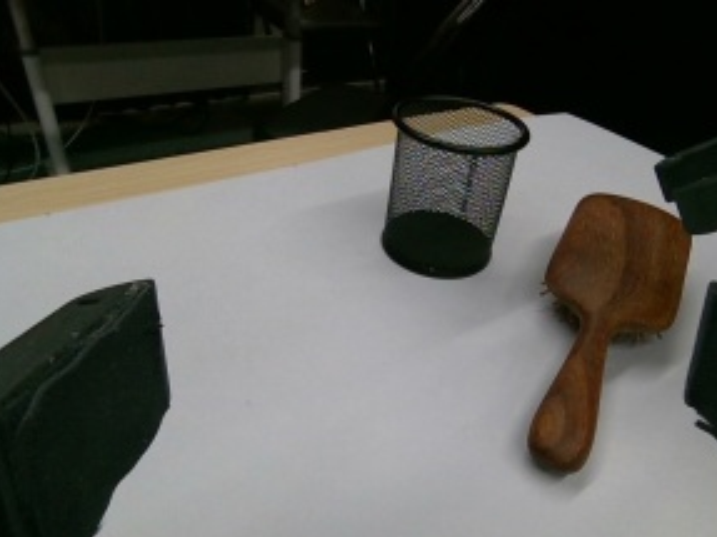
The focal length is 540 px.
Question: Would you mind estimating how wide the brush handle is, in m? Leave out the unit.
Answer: 0.024

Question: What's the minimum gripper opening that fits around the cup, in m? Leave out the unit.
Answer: 0.077

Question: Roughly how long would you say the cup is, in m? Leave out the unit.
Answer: 0.125

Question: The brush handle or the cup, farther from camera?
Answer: cup

